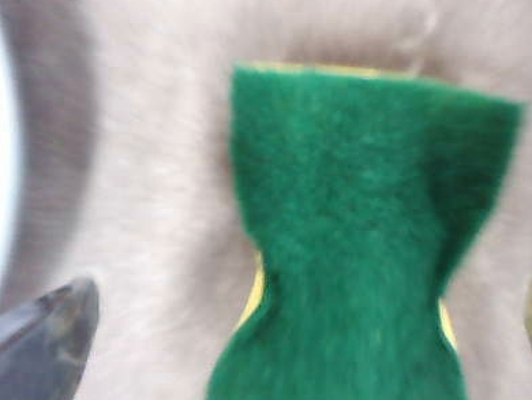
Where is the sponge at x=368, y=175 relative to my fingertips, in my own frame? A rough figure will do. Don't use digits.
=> One centimetre to the right, two centimetres up and one centimetre forward
